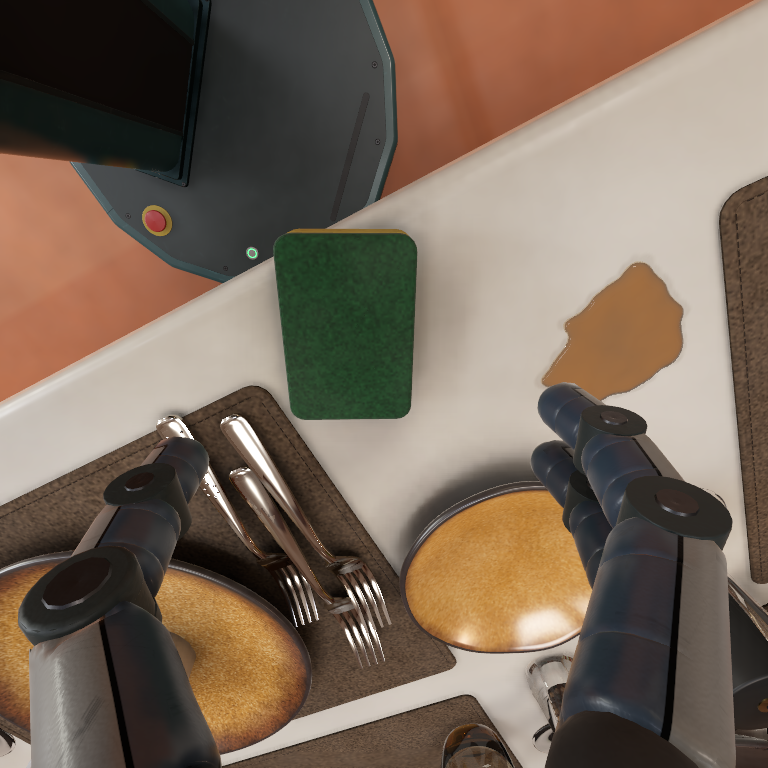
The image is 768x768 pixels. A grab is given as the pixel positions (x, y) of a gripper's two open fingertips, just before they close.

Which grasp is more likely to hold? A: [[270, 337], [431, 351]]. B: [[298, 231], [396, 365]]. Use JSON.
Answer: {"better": "A", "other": "too_narrow"}

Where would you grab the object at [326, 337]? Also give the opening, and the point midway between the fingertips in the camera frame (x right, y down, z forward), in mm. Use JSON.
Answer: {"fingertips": [[271, 322], [430, 320]], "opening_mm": 86, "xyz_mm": [-18, -34, 215]}

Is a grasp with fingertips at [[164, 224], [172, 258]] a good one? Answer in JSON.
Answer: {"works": false, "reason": "finger_hits_object"}

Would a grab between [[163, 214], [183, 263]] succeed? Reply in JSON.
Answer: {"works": false, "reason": "finger_hits_object"}

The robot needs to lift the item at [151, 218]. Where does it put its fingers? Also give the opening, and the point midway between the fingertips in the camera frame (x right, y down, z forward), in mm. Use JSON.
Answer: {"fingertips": [[150, 202], [162, 238]], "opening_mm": 55, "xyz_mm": [-377, -271, 656]}

